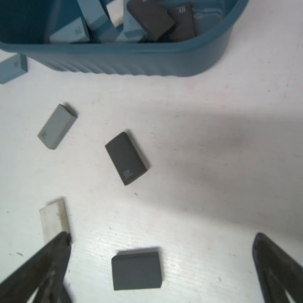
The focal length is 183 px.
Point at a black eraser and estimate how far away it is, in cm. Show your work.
Position in the image: (136, 270)
Opposite edges: (112, 273), (160, 269)
Size in pixels = √((160 − 112)² + (273 − 269)²) = 48 px
True size ≈ 4.6 cm
Distance = focal length × true size ÷ size in pixels = 183 × 4.6 ÷ 48 = 17.5 cm
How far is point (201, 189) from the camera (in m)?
0.17
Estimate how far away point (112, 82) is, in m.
0.21
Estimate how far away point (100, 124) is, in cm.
20.4
